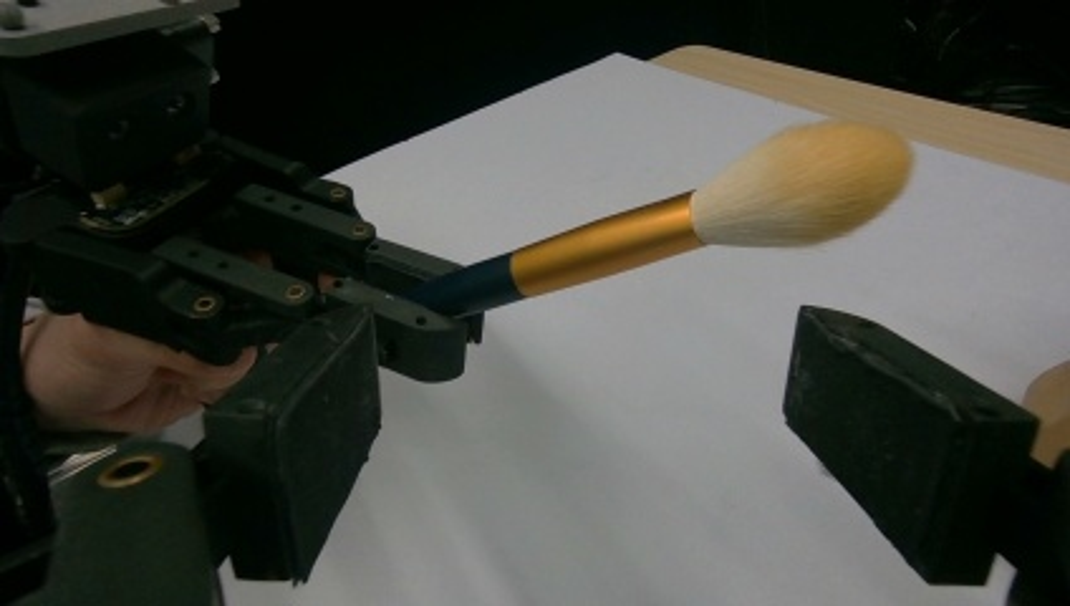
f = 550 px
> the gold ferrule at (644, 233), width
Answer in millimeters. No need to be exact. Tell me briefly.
I'd put it at 11 mm.
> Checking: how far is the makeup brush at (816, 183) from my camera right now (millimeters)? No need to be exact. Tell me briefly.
Depth: 90 mm.
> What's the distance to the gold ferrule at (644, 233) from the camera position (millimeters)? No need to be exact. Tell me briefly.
Depth: 114 mm.
